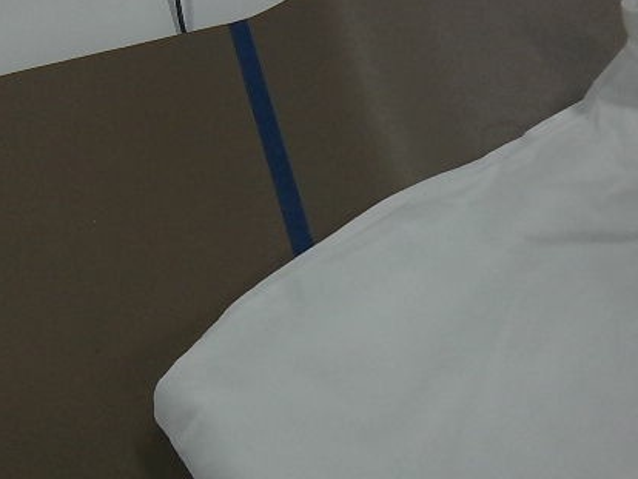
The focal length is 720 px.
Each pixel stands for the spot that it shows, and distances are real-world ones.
Operator: Measure how far pixel (218, 458) and pixel (612, 177) are from each other.
Robot: 22.0 cm
Operator: Measure how far pixel (452, 327) and pixel (208, 336) are from each other.
Robot: 10.5 cm
Operator: Measure how far pixel (586, 56) and pixel (583, 475) are from each other.
Robot: 20.6 cm
Operator: Which is at less depth: pixel (586, 56) or pixel (583, 475)?
Robot: pixel (583, 475)
Operator: From this vantage point, how far off is pixel (612, 177)?
Robot: 34.4 cm
Operator: Find the depth of pixel (201, 173).
Robot: 34.4 cm
Operator: Give the depth of pixel (208, 336) relative to the camera.
Robot: 30.0 cm
